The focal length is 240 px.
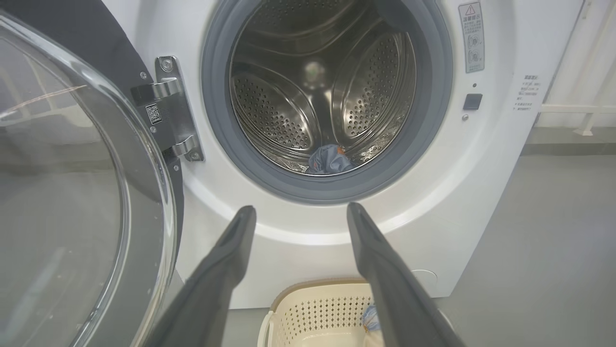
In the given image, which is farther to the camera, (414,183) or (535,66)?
(414,183)

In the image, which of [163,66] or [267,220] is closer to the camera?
[163,66]

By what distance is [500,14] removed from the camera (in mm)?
260

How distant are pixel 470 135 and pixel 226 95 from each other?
13.79 inches

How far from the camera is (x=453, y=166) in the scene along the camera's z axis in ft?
1.199

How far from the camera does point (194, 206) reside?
367 mm

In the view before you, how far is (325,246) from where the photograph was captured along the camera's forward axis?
1.395 ft

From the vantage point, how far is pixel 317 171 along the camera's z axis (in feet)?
1.380

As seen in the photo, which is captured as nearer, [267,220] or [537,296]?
[267,220]

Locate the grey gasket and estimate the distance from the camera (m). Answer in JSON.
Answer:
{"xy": [216, 120], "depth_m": 0.319}

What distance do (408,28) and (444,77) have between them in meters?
0.079

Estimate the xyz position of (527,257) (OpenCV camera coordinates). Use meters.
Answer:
(0.607, 0.238, 0.632)

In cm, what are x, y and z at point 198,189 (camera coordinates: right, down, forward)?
(-16.7, 2.8, 36.2)

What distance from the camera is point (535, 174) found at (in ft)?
3.267

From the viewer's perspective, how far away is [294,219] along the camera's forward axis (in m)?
0.415

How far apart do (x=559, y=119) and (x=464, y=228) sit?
1.508 m

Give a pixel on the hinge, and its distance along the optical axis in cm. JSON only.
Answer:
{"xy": [173, 109], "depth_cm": 29.0}

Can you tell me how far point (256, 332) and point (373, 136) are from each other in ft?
1.502

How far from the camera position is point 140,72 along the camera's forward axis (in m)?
0.240

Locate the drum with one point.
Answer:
[288,95]
